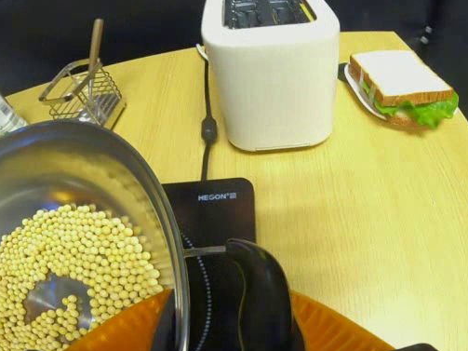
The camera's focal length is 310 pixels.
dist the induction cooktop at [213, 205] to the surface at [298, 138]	0.13 m
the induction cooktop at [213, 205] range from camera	0.26 m
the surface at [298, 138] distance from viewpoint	0.31 m
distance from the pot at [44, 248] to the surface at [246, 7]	0.32 m
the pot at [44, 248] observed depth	0.20 m
